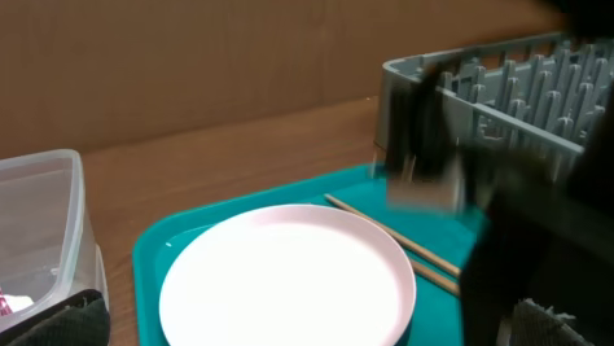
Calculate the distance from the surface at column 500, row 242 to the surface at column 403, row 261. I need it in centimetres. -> about 20.8 centimetres
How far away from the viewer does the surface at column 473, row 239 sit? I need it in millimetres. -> about 375 millimetres
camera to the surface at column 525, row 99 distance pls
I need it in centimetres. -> about 59.7 centimetres
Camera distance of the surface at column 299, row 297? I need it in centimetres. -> about 32.0 centimetres
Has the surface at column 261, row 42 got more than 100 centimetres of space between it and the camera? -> nope
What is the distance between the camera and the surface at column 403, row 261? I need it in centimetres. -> about 32.5 centimetres
